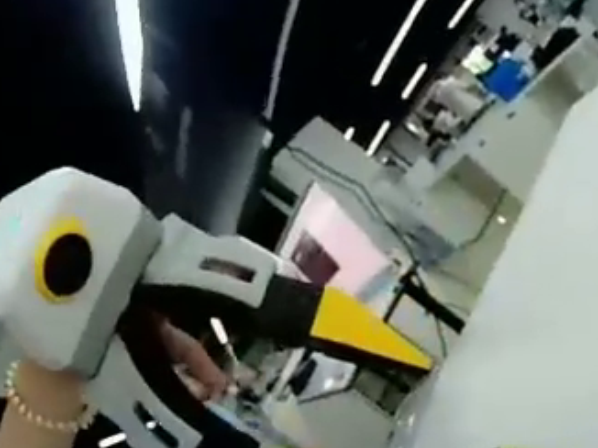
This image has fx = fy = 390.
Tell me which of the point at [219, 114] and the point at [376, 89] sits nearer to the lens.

The point at [219, 114].

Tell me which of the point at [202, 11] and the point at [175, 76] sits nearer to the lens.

The point at [175, 76].

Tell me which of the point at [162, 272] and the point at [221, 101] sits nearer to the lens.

The point at [162, 272].

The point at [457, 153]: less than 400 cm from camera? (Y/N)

Y.

